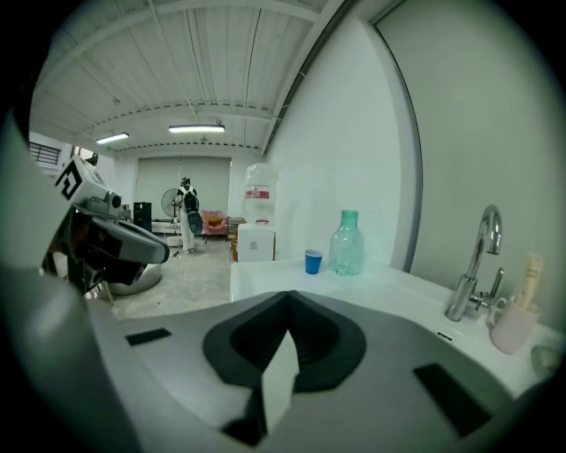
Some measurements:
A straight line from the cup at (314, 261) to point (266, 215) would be 0.68 meters long.
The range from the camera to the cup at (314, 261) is 0.46 meters.
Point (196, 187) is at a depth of 3.63 meters.
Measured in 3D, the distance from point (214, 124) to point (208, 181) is 1.74 meters.
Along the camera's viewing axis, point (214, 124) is 2.47 meters out.
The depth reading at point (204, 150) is 3.47 meters.
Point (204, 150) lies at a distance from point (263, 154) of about 1.86 meters.
